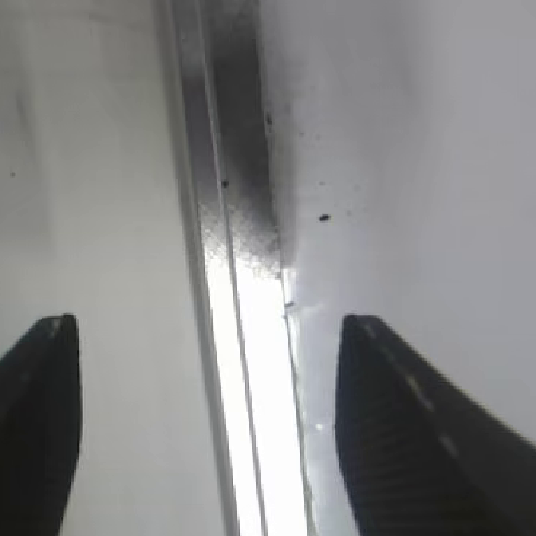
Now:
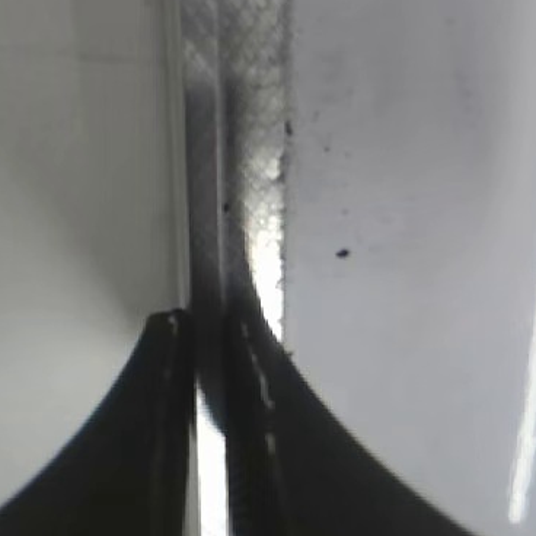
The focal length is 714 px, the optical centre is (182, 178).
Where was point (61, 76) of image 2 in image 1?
[98, 89]
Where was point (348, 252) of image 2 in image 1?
[329, 216]
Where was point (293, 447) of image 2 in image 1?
on the gripper
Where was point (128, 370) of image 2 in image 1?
on the gripper
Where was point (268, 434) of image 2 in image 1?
on the gripper
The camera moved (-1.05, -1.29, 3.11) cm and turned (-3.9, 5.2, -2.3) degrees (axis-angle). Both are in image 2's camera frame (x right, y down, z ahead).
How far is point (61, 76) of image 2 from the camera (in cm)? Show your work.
Same point in image 1: (98, 89)
Lens distortion: small
Without the rotation = (98, 89) rotated by (3.9, -5.2, 2.3) degrees = (35, 33)
Disparity in y = 33 - 76 = -43 px
Pixels from centre = 33 - 178 = -145 px
Depth = (focal length · move down - pixels from centre · move ahead) / disparity = (714 · (-1.29) - (-145) · 3.11) / (-43) = (-921.06 - (-450.95)) / (-43) = -470.11 / (-43) = 10.9 cm
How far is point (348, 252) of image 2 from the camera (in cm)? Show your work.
Same point in image 1: (329, 216)
Lens distortion: small
Without the rotation = (329, 216) rotated by (3.9, -5.2, 2.3) degrees = (262, 172)
Disparity in x = 262 - 348 = -86 px
Pixels from centre = 262 - 182 = 80 px
Depth = (focal length · move right - pixels from centre · move ahead) / disparity = (714 · (-1.05) - 80 · 3.11) / (-86) = (-749.7 - 248.8) / (-86) = -998.5 / (-86) = 11.6 cm
